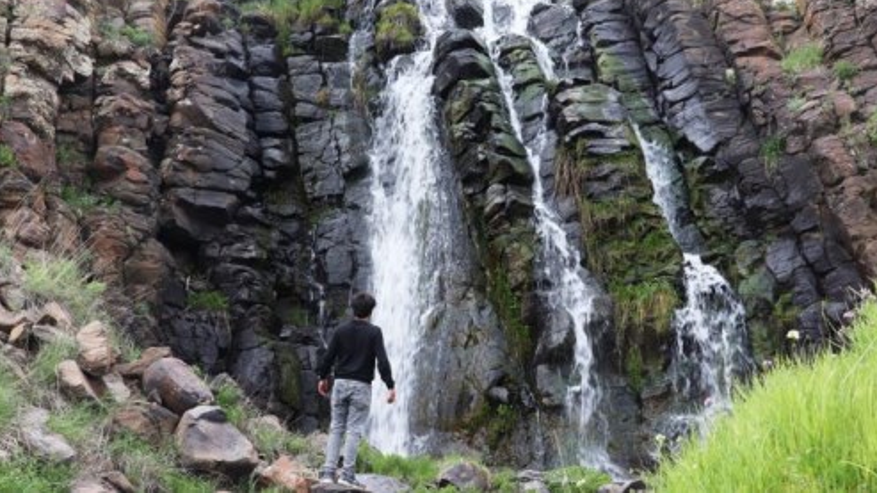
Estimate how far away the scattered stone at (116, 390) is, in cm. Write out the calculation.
Opposite edges: (106, 373), (125, 402)
Actual size ≈ 33.7 cm
Size in pixels = sqrt((125 - 106)^2 + (402 - 373)^2) = 35 px
Focal length ≈ 840 px
Distance = focal length * actual size / size in pixels = 840 * 33.7 / 35 = 808.8 cm
